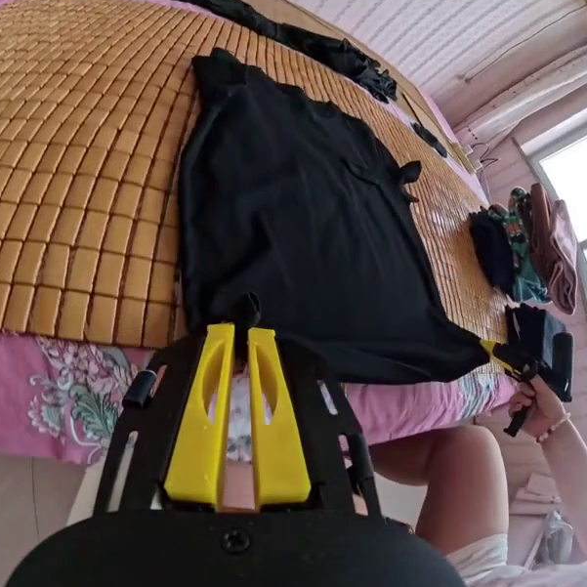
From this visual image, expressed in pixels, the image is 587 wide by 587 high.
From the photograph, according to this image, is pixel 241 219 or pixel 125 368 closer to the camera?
pixel 125 368

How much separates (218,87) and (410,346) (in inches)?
20.02

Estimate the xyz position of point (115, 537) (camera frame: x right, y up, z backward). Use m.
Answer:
(-0.034, -0.049, -0.033)

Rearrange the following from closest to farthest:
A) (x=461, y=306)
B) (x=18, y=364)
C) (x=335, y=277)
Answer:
(x=18, y=364), (x=335, y=277), (x=461, y=306)

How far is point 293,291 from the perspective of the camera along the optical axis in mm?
321

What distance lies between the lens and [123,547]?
32 millimetres

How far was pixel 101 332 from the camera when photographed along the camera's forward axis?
0.656 feet

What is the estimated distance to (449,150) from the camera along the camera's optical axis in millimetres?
1321

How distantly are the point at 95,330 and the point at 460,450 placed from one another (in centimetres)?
70.3

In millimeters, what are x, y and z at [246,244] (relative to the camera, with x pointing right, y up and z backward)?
(-51, 54, -298)

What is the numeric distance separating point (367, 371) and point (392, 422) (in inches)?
4.85

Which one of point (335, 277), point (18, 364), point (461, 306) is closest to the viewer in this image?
point (18, 364)

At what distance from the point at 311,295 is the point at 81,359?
259 millimetres

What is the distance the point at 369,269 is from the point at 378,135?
532 mm

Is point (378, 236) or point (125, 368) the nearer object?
point (125, 368)

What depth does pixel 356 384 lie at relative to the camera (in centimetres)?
35.5

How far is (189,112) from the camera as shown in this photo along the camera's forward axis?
35.0 cm

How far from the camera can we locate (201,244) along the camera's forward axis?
10.83 inches

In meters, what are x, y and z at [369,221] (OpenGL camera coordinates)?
(0.135, 0.127, -0.473)

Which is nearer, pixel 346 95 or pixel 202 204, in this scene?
pixel 202 204

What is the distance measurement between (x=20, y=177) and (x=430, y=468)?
886mm

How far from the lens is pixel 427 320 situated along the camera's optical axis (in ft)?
1.566

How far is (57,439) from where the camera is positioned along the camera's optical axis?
0.517 feet
